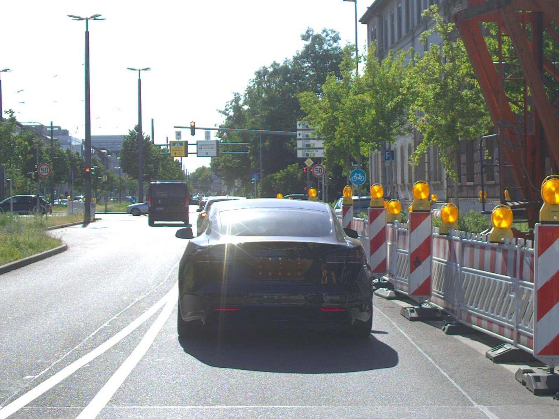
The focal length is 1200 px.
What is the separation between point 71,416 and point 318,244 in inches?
152

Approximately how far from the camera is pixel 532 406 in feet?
29.2

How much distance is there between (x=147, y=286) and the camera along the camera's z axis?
19.1 metres

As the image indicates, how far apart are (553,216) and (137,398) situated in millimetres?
8611

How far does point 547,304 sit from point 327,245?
265cm

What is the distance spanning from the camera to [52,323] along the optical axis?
13.7 metres

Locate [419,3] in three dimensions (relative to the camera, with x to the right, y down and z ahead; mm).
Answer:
(7091, -10407, 60784)

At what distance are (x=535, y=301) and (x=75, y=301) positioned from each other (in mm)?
7901

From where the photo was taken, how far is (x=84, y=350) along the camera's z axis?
11.3m

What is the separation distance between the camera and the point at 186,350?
11658 millimetres

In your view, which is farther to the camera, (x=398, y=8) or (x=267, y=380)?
(x=398, y=8)

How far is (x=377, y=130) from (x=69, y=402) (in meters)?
34.1

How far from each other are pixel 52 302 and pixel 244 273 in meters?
5.83

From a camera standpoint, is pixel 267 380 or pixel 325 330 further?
pixel 325 330

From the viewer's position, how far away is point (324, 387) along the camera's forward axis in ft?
31.0

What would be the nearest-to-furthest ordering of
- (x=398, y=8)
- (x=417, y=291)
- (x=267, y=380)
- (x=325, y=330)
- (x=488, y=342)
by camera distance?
(x=267, y=380) < (x=325, y=330) < (x=488, y=342) < (x=417, y=291) < (x=398, y=8)

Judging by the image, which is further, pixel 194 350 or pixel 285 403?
pixel 194 350

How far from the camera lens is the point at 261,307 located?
1103 centimetres

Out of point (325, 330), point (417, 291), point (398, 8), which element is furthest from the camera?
point (398, 8)

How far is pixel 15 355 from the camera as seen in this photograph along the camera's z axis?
36.2 ft

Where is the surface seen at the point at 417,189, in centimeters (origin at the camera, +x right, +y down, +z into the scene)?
(715, -104, 6181)

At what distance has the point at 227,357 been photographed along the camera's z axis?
11.1 m

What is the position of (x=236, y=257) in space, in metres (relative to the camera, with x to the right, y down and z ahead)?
(-0.41, 0.45, 11.12)
